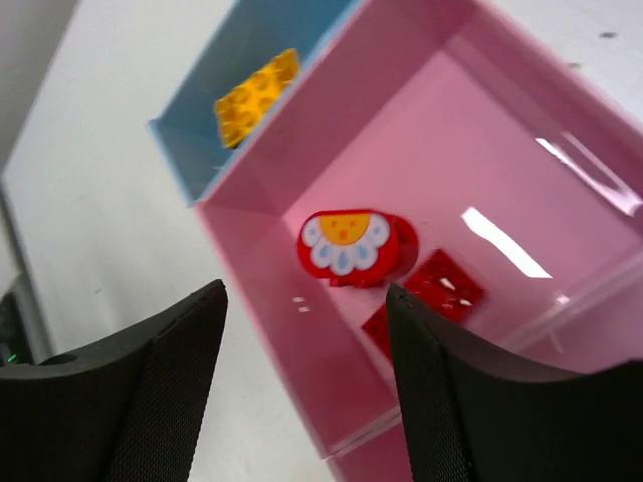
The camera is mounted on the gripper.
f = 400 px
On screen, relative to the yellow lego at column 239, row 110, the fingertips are lower.
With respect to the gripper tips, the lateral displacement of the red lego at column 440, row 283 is 66 mm right.
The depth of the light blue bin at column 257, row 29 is 238 mm.
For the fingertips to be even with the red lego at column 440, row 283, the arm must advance 29 mm.
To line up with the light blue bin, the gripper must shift left.
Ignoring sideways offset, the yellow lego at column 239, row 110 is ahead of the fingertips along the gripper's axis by 131 mm.
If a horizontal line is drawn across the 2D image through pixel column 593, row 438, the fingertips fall above it.
